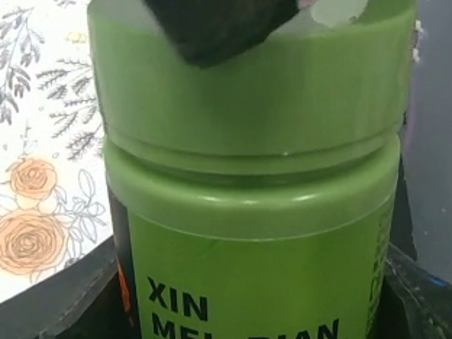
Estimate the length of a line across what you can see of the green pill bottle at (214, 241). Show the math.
Physical size ≈ 4.4 cm
Edges: (116, 241), (387, 241)
Size in the image = 387 - 116 = 271 px
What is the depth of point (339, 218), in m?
0.08
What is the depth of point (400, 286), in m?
0.10
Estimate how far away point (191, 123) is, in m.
0.07
